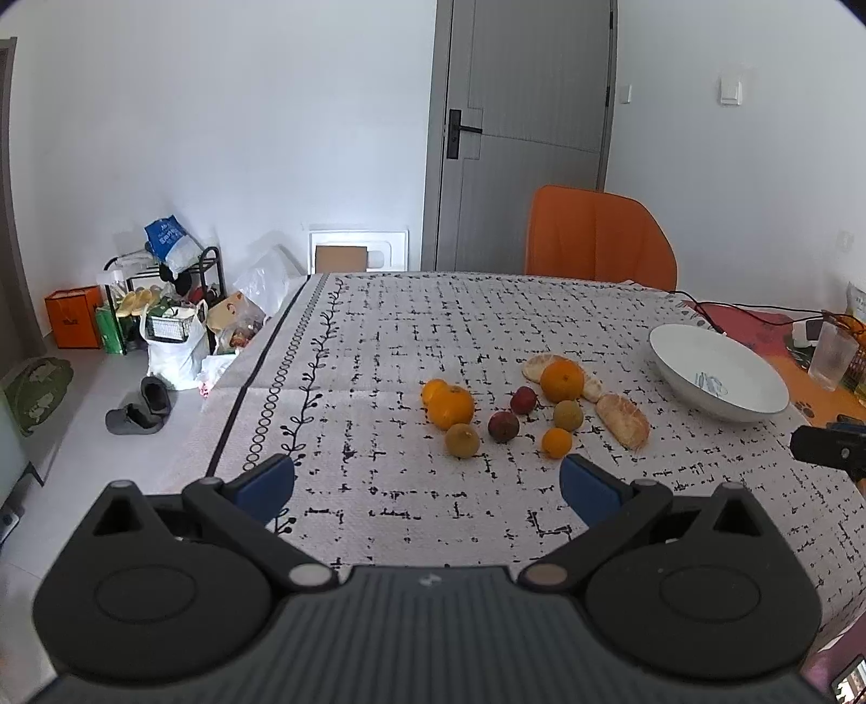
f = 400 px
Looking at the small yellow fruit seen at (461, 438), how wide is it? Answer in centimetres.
2.7 cm

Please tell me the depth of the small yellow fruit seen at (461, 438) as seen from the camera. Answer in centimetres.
30.3 cm

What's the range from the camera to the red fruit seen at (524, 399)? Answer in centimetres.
35.7 cm

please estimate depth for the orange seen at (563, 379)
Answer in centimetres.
36.4 cm

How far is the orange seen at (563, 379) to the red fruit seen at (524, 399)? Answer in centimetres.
4.4 cm

